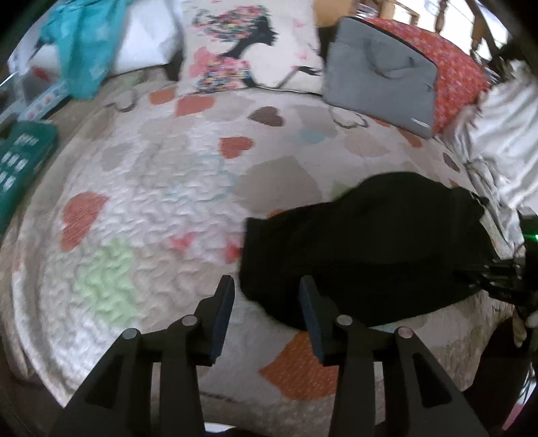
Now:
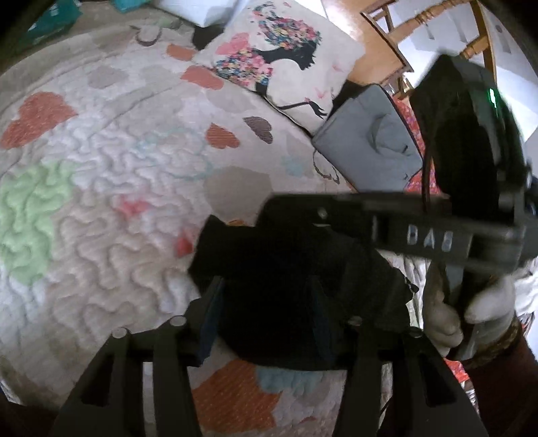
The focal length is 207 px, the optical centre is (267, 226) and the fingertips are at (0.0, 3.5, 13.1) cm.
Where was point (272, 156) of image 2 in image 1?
[289, 136]
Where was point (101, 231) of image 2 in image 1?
[165, 269]
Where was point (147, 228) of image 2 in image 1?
[199, 251]
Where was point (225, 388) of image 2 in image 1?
[297, 358]
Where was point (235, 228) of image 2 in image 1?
[274, 218]
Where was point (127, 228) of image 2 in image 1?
[184, 258]
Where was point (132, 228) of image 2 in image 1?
[188, 256]
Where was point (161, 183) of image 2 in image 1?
[198, 212]
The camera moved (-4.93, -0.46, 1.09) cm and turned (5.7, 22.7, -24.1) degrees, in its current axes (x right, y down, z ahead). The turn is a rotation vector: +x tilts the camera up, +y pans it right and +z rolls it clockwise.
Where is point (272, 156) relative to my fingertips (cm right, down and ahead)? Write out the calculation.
Same point in image 1: (289, 136)
Lens distortion: too large to triangulate
Depth: about 34.1 cm
Right of the camera: about 0.8 cm
Down from the camera: about -12.0 cm
From the fingertips = (right, down, depth) - fingertips = (0.8, -12.0, 34.1) - (0.0, 3.5, 13.1) = (0.8, -15.5, 21.0) cm
If I closed now, would that point be between the fingertips? no
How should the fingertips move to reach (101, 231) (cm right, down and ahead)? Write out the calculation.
Same point in image 1: (165, 269)
Lens distortion: too large to triangulate
Depth: about 11.1 cm
Right of the camera: about -11.7 cm
Down from the camera: about 0.4 cm
From the fingertips = (right, down, depth) - fingertips = (-11.7, 0.4, 11.1) - (0.0, 3.5, 13.1) = (-11.7, -3.1, -2.0) cm
If I closed now, would that point be between the fingertips? no
